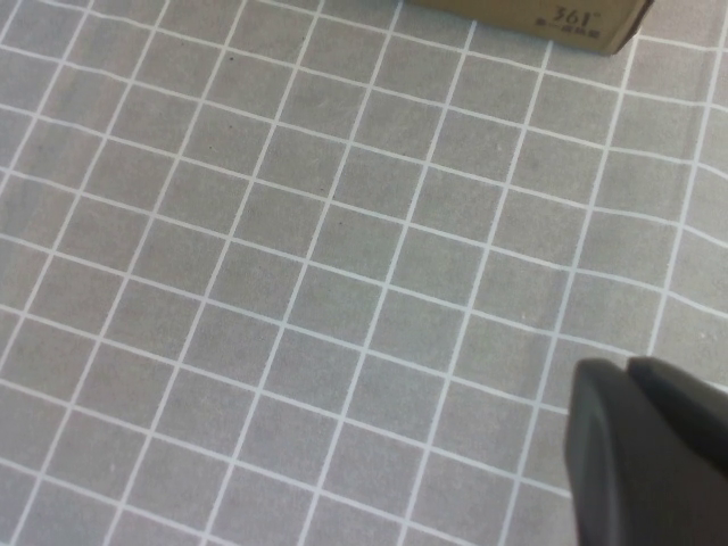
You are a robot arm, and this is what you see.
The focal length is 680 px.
what is distance of pixel (668, 321) to the camera
Tell me briefly.
Answer: The distance from the camera to pixel (668, 321) is 14.5 inches.
Where along the depth axis is pixel (461, 380), counting from the camera? Tell me briefly.
Answer: The depth of pixel (461, 380) is 14.6 inches.
Please report the distance between the lens and the box located at (557, 17). Answer in a sentence.
Answer: The estimated depth of the box located at (557, 17) from the camera is 15.4 inches.
Give me the range from the camera to pixel (512, 406). Tell me briefly.
Answer: Pixel (512, 406) appears at a camera distance of 14.4 inches.
Estimate the distance between the camera and pixel (345, 203). Tell me briefly.
Answer: The camera sees pixel (345, 203) at a depth of 15.9 inches.
